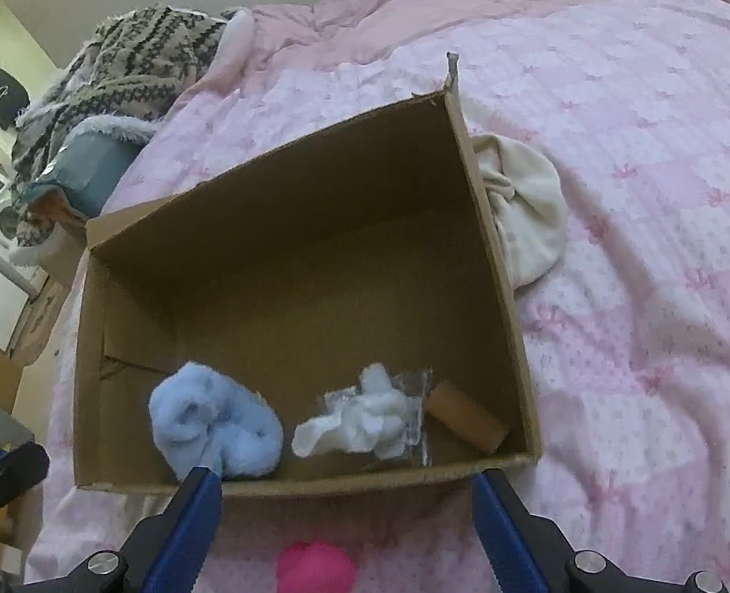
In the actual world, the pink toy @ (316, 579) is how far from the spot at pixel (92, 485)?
0.16 meters

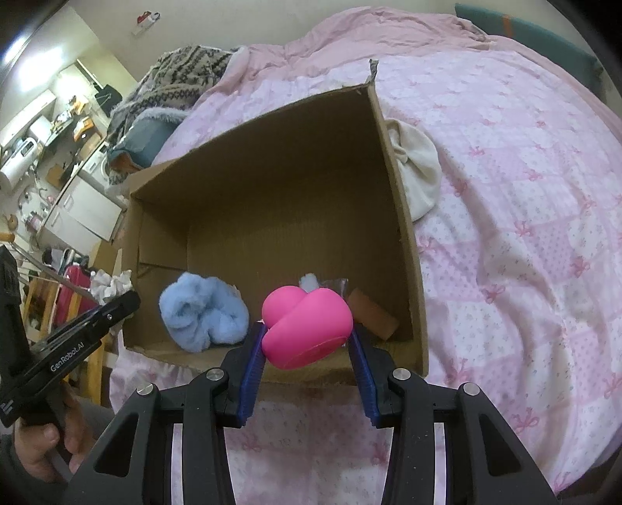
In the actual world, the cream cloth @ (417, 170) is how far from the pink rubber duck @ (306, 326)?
0.23 meters

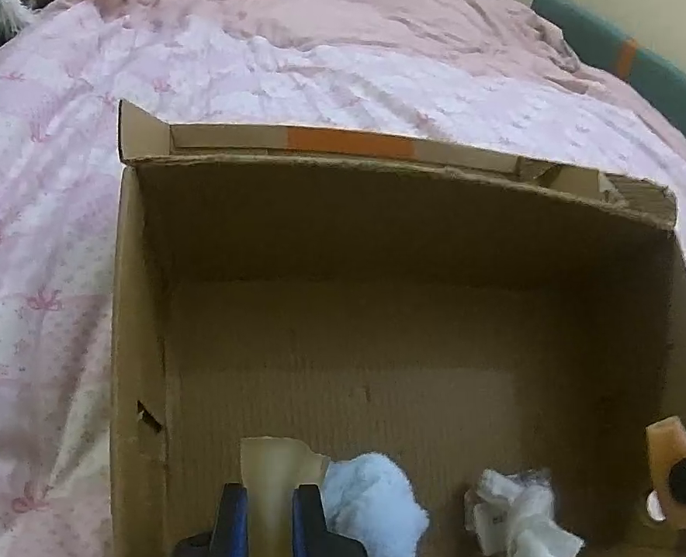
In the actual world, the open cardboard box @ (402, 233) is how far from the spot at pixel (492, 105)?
0.59 meters

